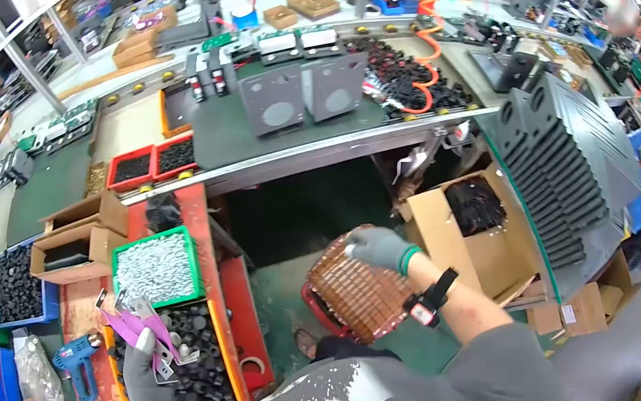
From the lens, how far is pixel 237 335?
0.92 metres

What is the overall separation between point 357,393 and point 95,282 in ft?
2.56

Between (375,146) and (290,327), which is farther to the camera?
(290,327)

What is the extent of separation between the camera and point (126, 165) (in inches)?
32.37

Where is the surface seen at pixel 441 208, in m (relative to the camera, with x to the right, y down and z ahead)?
(0.411, 0.024, 0.906)

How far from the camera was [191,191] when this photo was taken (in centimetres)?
73.7

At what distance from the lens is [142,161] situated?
2.710 feet

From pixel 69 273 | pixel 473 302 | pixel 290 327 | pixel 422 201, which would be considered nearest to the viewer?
pixel 473 302

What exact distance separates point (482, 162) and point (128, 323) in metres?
1.17

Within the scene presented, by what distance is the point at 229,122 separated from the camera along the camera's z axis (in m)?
0.81

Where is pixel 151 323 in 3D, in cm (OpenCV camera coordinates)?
(-21.3, 15.8, 29.1)

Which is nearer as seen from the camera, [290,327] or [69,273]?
[69,273]

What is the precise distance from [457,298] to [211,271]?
555 millimetres

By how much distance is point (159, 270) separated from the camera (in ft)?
1.83

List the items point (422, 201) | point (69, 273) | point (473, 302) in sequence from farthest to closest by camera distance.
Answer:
point (422, 201)
point (69, 273)
point (473, 302)

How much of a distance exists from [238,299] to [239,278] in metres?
0.08

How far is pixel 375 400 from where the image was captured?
0.665 ft

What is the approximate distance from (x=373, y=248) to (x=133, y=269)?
535 mm

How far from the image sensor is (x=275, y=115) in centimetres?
72.8

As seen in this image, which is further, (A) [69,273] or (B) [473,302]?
(A) [69,273]

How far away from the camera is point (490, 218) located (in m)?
0.94

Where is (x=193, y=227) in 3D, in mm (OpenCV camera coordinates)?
(-328, 69, 686)

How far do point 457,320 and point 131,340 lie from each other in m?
0.45
